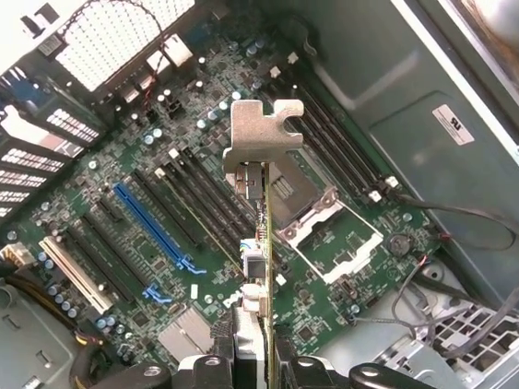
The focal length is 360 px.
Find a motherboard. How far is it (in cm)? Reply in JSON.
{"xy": [138, 239], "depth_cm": 33.9}
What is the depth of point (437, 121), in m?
0.246
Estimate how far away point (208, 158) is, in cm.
33.8
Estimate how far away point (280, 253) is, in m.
0.343
